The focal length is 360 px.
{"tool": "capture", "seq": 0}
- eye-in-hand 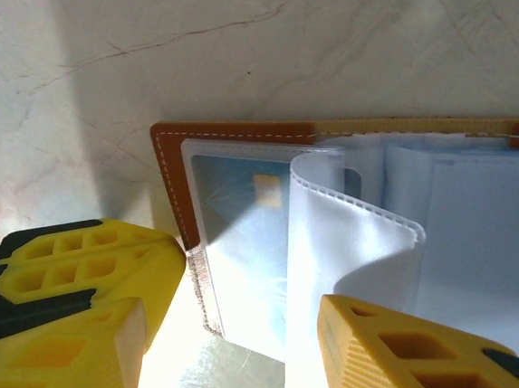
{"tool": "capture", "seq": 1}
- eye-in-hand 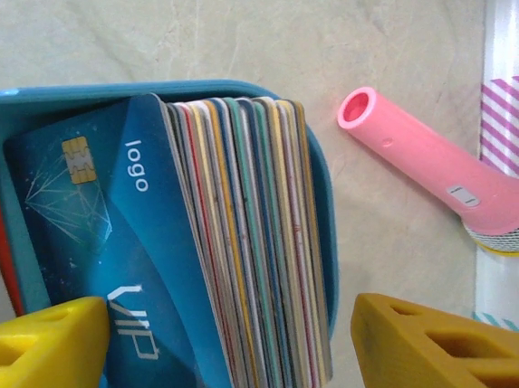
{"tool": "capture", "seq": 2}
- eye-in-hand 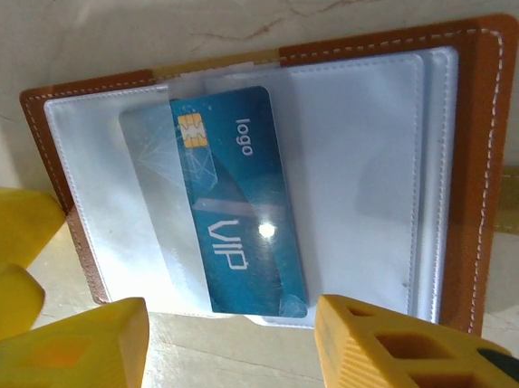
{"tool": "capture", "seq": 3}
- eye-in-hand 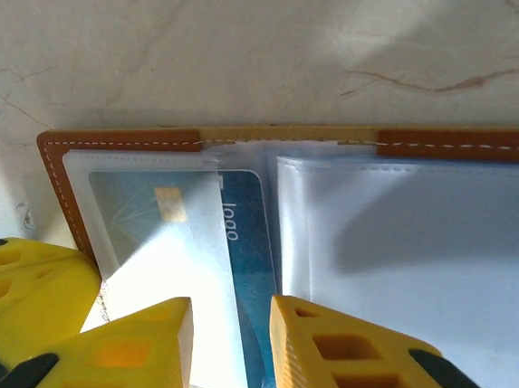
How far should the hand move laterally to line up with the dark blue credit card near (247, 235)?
5 mm right
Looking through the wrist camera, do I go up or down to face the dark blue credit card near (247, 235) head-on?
up
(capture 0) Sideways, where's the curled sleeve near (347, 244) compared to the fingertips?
31 mm right
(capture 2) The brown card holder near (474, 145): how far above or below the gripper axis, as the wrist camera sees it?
38 mm up
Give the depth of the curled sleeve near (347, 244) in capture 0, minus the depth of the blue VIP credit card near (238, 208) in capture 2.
-28 mm
